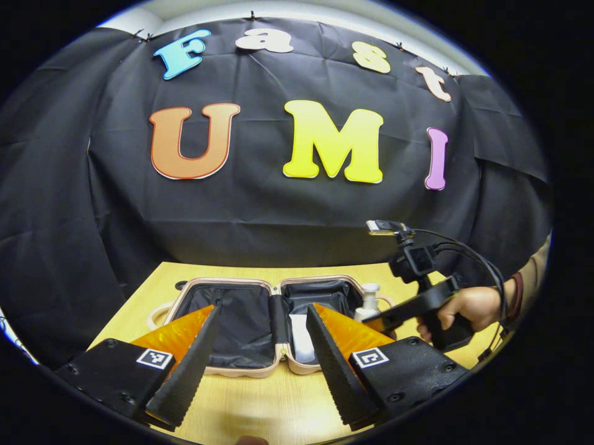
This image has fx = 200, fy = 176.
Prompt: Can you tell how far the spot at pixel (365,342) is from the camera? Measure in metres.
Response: It's about 0.087 metres away.

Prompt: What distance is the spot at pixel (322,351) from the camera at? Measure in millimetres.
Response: It's 93 millimetres away.

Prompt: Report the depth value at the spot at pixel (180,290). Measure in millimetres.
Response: It's roughly 436 millimetres from the lens.

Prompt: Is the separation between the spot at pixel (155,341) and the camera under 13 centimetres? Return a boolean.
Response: true

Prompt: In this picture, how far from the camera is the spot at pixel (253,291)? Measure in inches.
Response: Approximately 17.0 inches.

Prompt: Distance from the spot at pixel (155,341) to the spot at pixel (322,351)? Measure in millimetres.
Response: About 97 millimetres, straight-line.

